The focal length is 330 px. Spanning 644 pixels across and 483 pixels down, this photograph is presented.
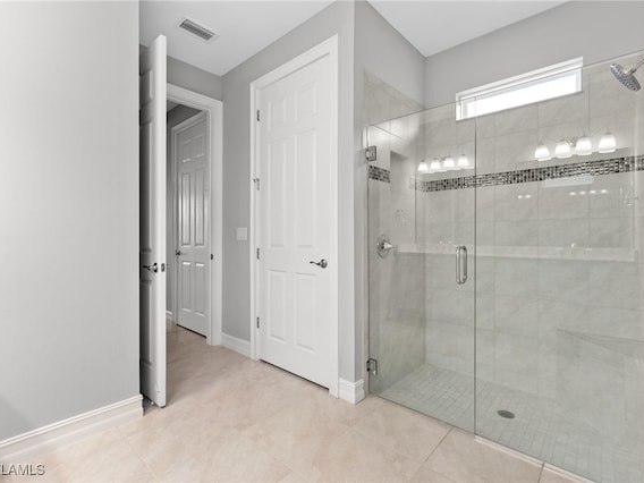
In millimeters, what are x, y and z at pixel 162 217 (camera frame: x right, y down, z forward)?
(-979, -150, 2068)

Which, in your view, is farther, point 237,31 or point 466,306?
point 237,31

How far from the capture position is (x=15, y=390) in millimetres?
1636

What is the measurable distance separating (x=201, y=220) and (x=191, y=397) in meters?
1.96

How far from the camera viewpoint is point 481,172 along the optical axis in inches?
76.8

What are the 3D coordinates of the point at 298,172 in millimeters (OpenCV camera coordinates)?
(-177, -531, 2575)

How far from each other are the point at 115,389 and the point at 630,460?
262 cm

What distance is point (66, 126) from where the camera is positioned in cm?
177

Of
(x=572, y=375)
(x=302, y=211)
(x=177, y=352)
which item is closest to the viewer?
(x=572, y=375)

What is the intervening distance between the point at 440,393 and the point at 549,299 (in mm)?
867

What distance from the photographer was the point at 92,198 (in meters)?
1.85

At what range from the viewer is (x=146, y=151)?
7.25 feet

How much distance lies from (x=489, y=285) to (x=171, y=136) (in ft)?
13.0

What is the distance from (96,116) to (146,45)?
1.37 m

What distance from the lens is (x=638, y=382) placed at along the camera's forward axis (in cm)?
148

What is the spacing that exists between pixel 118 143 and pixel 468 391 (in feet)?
8.25

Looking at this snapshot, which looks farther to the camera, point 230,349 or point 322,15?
point 230,349

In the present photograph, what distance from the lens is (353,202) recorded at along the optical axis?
7.21 ft

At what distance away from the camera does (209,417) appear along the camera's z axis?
6.60 feet

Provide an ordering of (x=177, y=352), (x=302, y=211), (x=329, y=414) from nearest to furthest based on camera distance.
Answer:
(x=329, y=414)
(x=302, y=211)
(x=177, y=352)

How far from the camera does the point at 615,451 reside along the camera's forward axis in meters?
1.50

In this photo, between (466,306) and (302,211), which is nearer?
(466,306)

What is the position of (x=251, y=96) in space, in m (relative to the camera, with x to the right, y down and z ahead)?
(-0.63, -1.28, 2.97)
